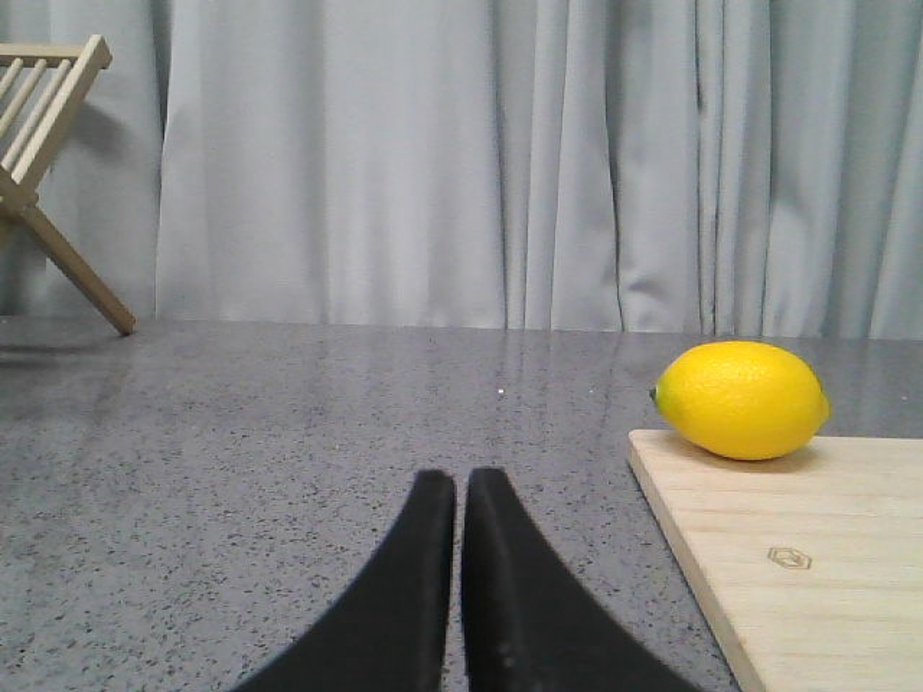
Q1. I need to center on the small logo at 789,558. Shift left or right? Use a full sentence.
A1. To bring the tool in line with the small logo at 789,558, nudge it right.

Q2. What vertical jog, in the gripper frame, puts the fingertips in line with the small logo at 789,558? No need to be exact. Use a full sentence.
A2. In the gripper's own frame, the vertical correction needed to align with the small logo at 789,558 is 0.13 meters down.

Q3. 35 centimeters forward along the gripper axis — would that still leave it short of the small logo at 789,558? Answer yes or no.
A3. No

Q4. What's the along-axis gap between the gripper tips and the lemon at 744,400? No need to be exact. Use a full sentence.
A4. Along the tool axis, the lemon at 744,400 sits beyond the tool tip by 0.23 meters.

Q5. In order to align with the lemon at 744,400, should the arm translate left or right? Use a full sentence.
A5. To center on the lemon at 744,400, the arm must translate right.

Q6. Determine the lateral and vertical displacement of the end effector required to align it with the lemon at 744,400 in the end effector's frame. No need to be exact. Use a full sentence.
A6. The sideways and vertical offset from the gripper's axis to the lemon at 744,400 is 0.15 meters right and 0.10 meters down.

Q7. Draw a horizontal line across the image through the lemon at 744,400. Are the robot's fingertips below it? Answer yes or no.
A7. Yes.

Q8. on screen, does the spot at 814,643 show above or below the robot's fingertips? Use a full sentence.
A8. In the shot, the spot at 814,643 is below the robot's fingertips.

